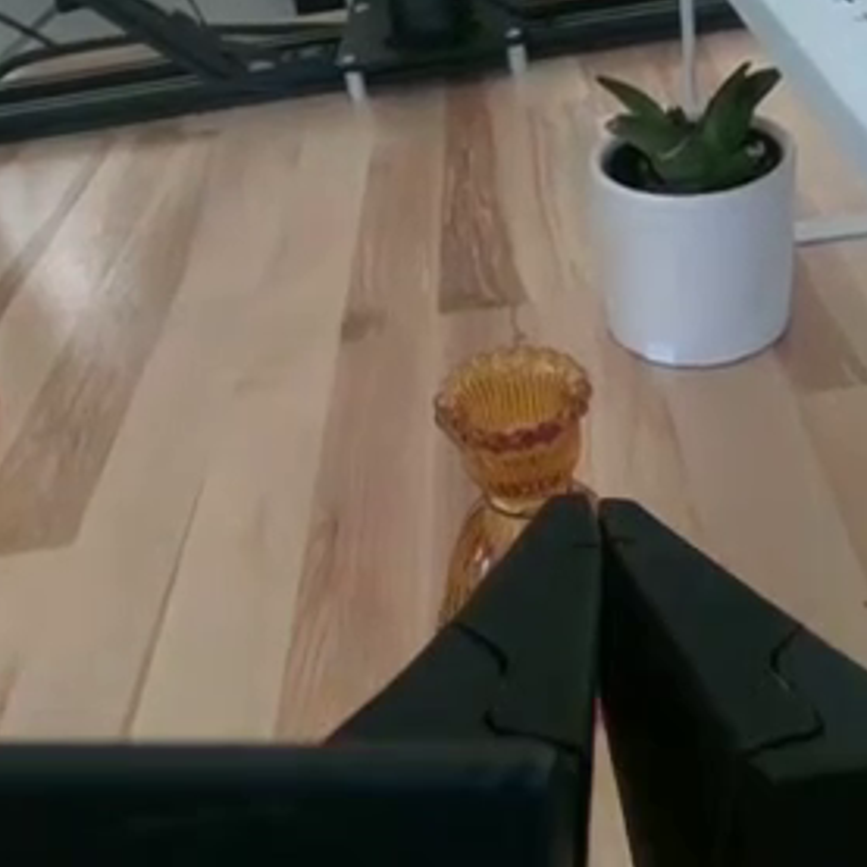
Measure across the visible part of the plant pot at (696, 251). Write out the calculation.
True size ≈ 7.2 cm
Edge pixels: (596, 242), (793, 242)
Size in the image = 793 − 596 = 197 px
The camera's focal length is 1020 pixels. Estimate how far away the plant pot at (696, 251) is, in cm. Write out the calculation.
Depth = focal length × true size / size in the image = 1020 × 7.2 / 197 = 37.3 cm
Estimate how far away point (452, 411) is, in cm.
24.4
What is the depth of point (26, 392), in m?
0.439
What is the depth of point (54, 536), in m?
0.362
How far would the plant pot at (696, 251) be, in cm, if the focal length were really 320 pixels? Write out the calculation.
Depth = focal length × true size / size in the image = 320 × 7.2 / 197 = 11.7 cm
